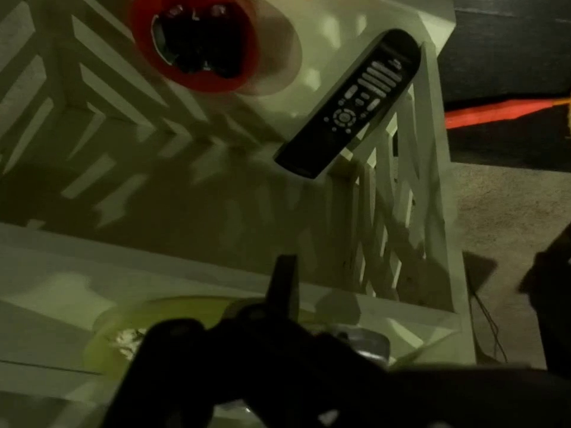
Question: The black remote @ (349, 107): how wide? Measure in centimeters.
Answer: 5 centimeters

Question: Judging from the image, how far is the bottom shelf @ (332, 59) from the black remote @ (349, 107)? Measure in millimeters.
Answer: 54 millimeters

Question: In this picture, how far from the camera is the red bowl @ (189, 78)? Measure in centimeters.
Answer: 44 centimeters

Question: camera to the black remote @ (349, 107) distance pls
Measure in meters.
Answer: 0.49 meters

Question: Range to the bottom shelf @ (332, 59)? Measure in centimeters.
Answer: 47 centimeters

